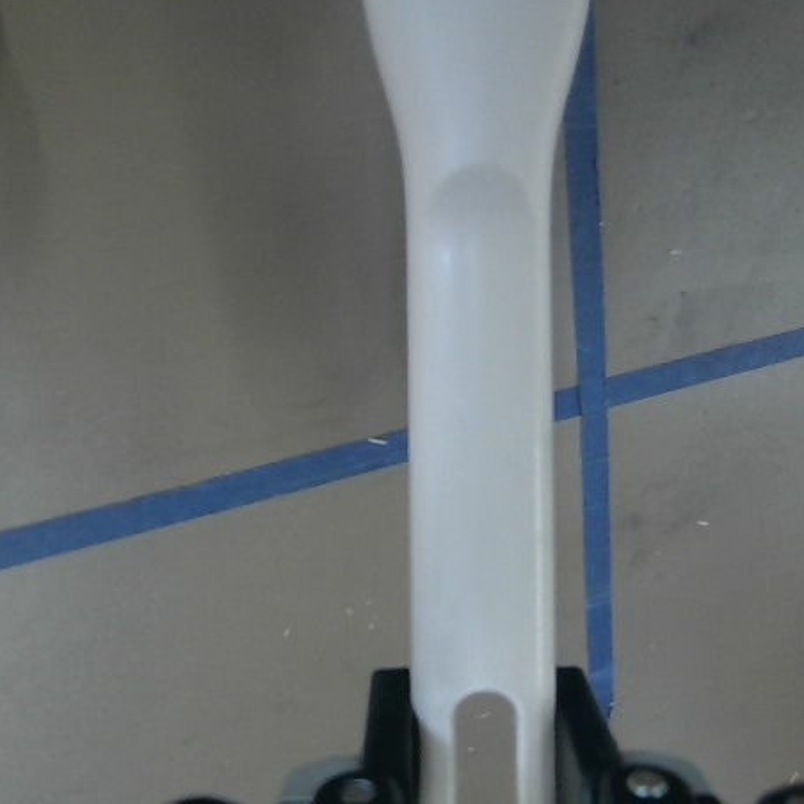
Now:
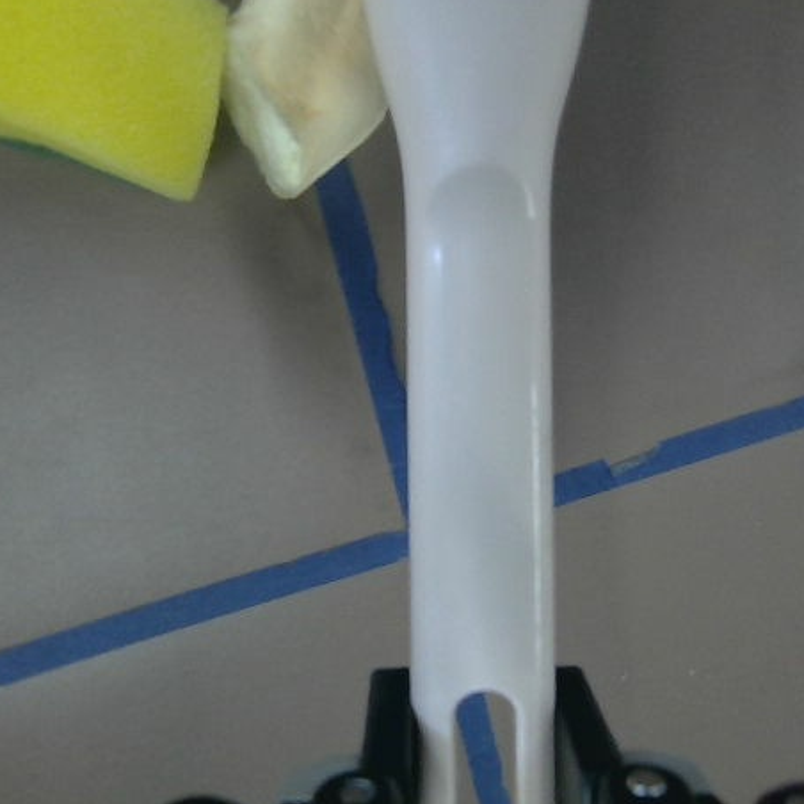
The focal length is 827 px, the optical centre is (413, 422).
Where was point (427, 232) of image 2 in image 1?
moved
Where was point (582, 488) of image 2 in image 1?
out of view
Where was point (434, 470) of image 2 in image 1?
moved
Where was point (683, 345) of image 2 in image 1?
out of view
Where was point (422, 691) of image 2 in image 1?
moved
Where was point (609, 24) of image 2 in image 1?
out of view
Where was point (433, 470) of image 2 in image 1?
moved
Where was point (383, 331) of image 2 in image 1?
out of view
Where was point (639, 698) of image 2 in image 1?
out of view
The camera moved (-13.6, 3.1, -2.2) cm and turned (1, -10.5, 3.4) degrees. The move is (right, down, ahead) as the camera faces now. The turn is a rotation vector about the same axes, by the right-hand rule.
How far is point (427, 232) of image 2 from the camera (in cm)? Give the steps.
Match in image 1: it moved, so can't triangulate
Estimated depth ≈ 13.4 cm
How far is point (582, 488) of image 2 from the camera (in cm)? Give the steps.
Match in image 1: out of view, so can't triangulate
Estimated depth ≈ 23.0 cm
